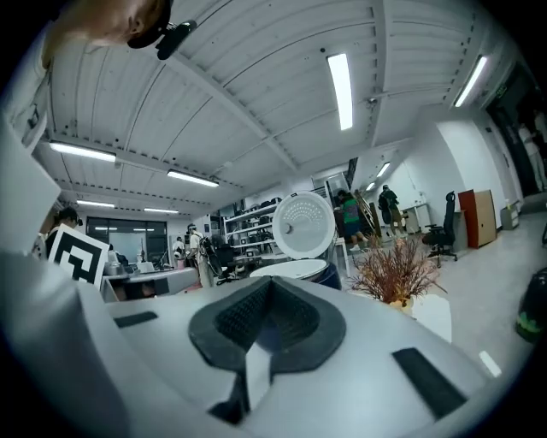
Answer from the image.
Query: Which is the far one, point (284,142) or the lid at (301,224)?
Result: Point (284,142)
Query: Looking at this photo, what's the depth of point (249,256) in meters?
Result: Approximately 3.53 metres
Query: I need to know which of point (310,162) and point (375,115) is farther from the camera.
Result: Point (310,162)
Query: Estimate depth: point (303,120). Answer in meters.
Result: Approximately 1.90 metres
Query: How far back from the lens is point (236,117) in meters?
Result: Approximately 1.67 metres
